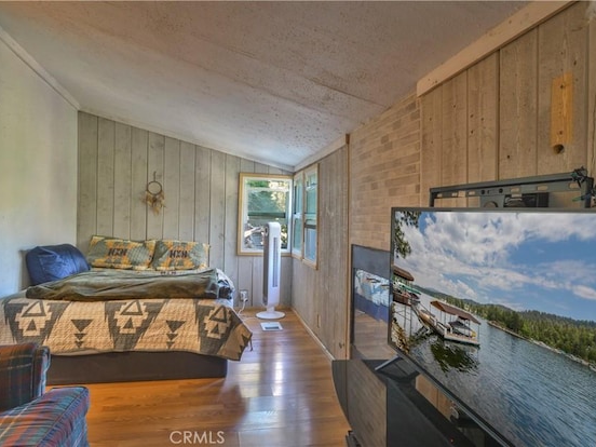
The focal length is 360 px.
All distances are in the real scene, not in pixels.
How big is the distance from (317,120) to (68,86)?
2948 mm

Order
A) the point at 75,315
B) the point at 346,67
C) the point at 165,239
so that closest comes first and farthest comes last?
the point at 346,67
the point at 75,315
the point at 165,239

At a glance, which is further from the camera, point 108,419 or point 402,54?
point 108,419

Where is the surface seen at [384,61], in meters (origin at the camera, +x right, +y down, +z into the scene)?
(0.41, -0.76, 1.65)

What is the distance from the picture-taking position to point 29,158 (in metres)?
3.31

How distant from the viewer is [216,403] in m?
2.49

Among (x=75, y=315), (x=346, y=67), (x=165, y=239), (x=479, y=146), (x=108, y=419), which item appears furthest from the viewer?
(x=165, y=239)

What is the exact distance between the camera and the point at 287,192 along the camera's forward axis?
5238 millimetres

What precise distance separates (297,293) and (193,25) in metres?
3.56

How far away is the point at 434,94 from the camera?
1.66 m

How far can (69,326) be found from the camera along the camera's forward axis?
8.84 ft

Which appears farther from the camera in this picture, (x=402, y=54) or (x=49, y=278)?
(x=49, y=278)

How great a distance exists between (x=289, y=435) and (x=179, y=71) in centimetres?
250

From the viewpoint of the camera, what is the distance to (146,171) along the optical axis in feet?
15.8

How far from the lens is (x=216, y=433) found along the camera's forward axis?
2127mm

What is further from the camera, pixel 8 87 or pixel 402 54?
pixel 8 87

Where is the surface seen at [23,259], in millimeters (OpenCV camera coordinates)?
(-2456, 324, 3231)

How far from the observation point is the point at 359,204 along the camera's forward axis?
8.71ft

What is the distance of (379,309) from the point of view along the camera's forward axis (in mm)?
2262

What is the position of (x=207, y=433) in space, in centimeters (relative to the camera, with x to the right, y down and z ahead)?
(-54, 125, 213)

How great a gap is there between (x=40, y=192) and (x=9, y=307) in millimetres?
1329

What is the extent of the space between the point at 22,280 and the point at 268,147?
2688mm

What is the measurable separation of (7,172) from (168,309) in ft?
5.71
